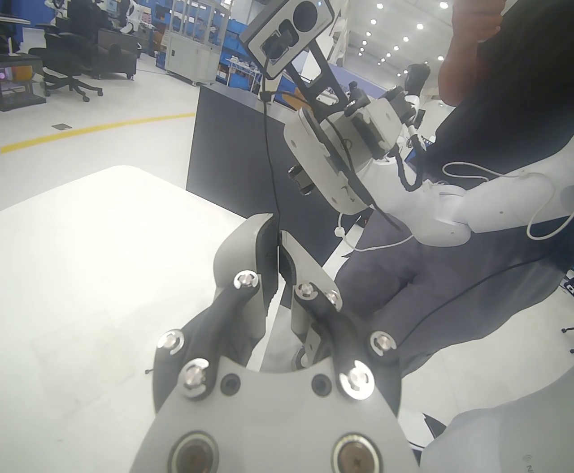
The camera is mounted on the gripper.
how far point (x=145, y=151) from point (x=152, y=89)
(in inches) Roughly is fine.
Somewhere around 89 in.

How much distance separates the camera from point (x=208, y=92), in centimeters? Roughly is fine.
Its depth is about 73 cm.

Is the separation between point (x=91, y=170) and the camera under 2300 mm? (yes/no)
Yes.

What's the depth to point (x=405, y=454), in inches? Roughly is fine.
About 2 in.

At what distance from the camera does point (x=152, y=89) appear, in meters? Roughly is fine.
3.39 m from the camera.

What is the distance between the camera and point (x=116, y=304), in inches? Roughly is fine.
That's 14 in.

